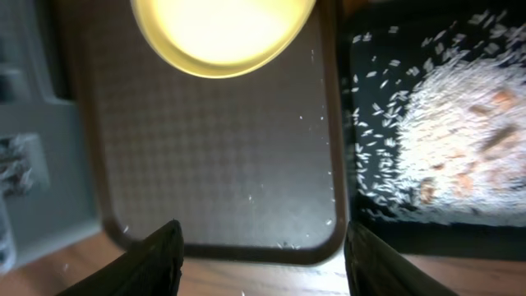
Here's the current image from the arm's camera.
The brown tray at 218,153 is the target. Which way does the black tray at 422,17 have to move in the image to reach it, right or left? Left
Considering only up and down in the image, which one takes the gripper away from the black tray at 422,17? Down
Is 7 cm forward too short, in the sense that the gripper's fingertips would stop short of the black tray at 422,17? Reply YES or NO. YES
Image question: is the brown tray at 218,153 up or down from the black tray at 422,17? Down
